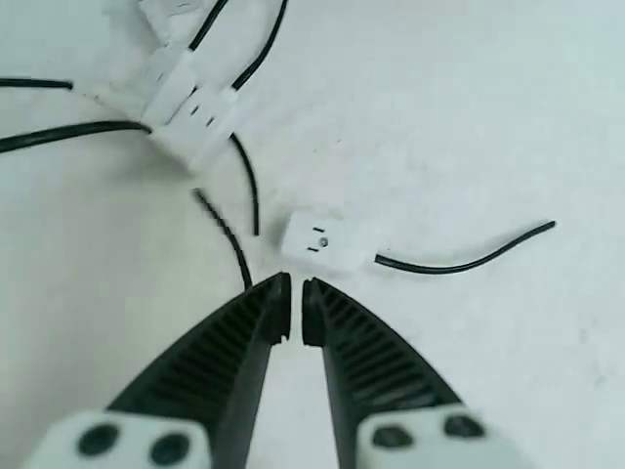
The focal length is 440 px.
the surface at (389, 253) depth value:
28 cm.
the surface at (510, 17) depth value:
32 cm.
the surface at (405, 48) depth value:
31 cm.
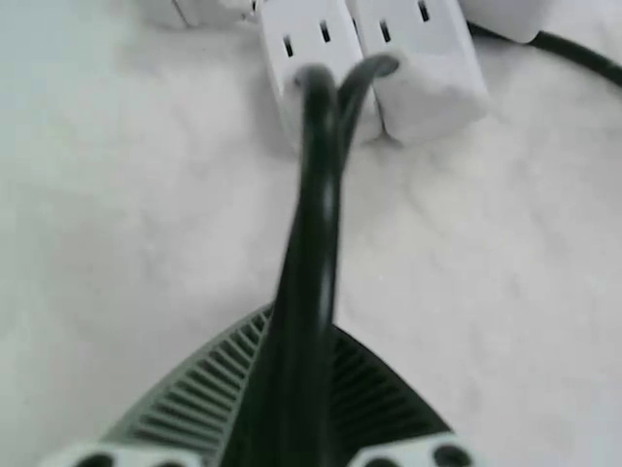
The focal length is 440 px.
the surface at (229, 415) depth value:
9 cm.
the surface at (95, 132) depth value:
17 cm.
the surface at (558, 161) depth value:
13 cm.
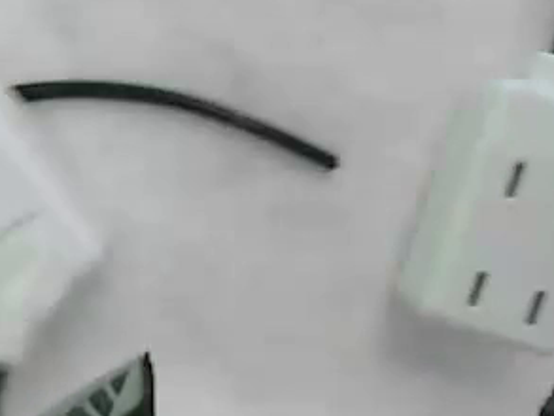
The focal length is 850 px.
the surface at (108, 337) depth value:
19 cm.
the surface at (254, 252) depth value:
19 cm.
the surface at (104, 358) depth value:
19 cm.
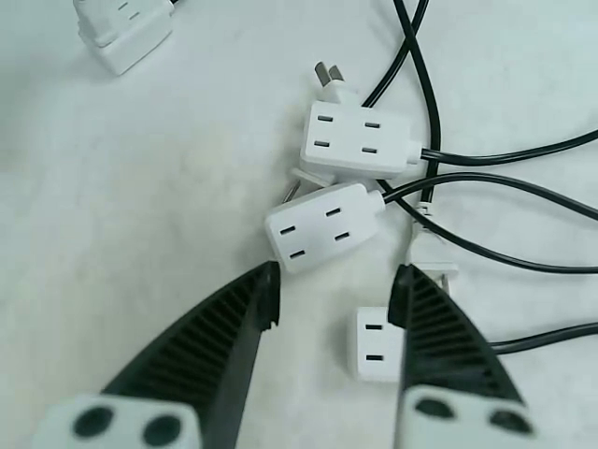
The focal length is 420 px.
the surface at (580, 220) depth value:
20 cm.
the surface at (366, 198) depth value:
19 cm.
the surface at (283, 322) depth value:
20 cm.
